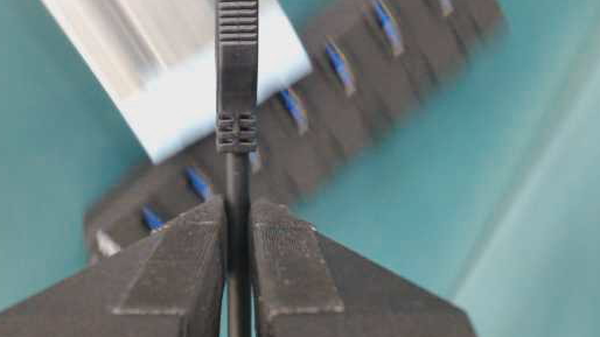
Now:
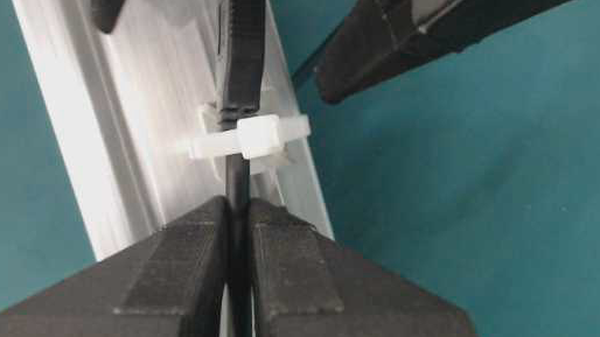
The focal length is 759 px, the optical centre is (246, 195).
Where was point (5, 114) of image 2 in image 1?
out of view
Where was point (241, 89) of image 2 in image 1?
moved
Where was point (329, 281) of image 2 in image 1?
on the gripper
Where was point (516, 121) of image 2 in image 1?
out of view
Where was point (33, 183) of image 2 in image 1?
out of view
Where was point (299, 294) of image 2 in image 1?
on the gripper
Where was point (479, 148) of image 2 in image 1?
out of view
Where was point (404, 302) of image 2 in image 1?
on the gripper
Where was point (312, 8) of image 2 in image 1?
out of view
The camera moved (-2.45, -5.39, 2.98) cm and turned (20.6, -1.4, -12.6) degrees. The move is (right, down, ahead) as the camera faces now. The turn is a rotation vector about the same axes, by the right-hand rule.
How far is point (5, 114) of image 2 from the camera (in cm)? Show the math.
Match in image 1: out of view, so can't triangulate
Depth by eye ~ 20.9 cm
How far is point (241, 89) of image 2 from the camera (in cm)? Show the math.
Match in image 1: it moved, so can't triangulate
Depth by eye ~ 15.4 cm
